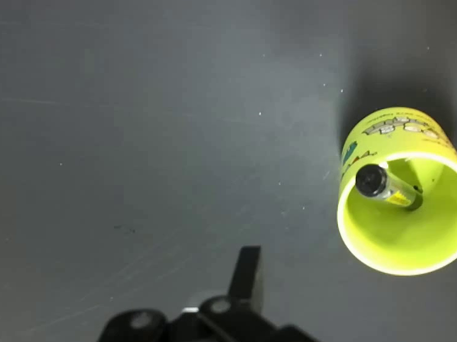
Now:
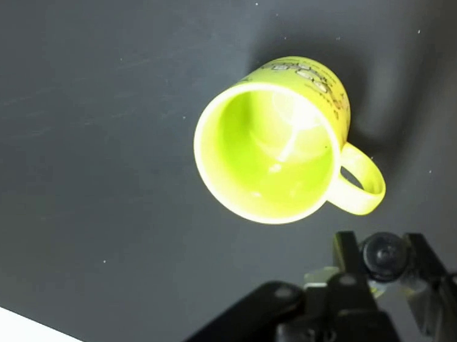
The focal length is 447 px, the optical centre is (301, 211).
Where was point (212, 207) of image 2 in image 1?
[350, 275]
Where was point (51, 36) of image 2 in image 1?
[170, 184]
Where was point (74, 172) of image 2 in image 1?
[218, 288]
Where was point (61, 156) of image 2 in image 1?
[203, 278]
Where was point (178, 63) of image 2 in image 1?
[285, 165]
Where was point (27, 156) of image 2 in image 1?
[173, 288]
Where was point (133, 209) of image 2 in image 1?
[277, 301]
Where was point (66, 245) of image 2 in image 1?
out of view
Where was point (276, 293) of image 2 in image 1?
on the gripper
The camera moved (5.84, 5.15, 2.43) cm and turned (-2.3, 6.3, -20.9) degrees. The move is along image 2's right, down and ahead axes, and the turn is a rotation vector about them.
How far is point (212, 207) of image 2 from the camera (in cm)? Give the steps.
In image 1: (350, 275)
Lens distortion: small
Without the rotation = (350, 275) rotated by (2.3, -6.3, 20.9) degrees = (279, 261)
Shift in x = 279 - 212 = 67 px
Pixels from centre = 279 - 301 = -22 px
Depth = (focal length * move right - pixels from centre * move ahead) / shift = (447 * 5.84 - (-22) * 2.43) / 67 = (2610.48 - (-53.46)) / 67 = 2663.94 / 67 = 39.8 cm
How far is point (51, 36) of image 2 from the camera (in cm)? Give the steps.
In image 1: (170, 184)
Lens distortion: small
Without the rotation = (170, 184) rotated by (2.3, -6.3, 20.9) degrees = (138, 109)
Shift in x = 138 - 51 = 87 px
Pixels from centre = 138 - 301 = -163 px
Depth = (focal length * move right - pixels from centre * move ahead) / shift = (447 * 5.84 - (-163) * 2.43) / 87 = (2610.48 - (-396.09)) / 87 = 3006.57 / 87 = 34.6 cm
